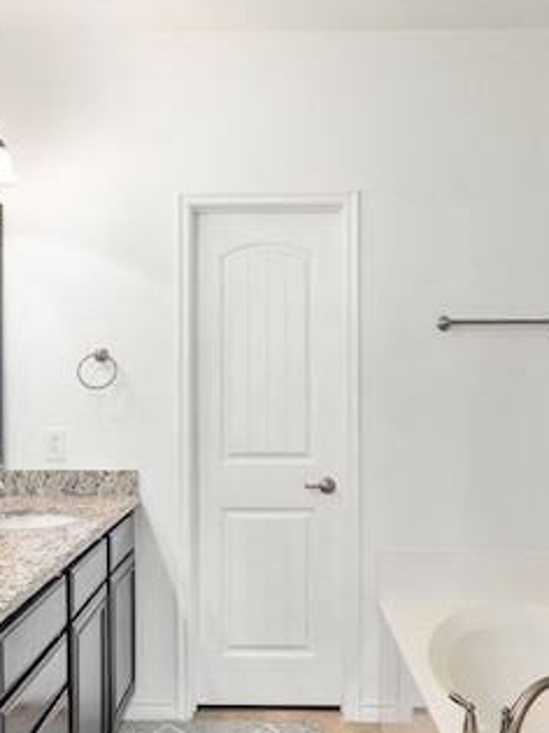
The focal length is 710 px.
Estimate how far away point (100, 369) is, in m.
2.801
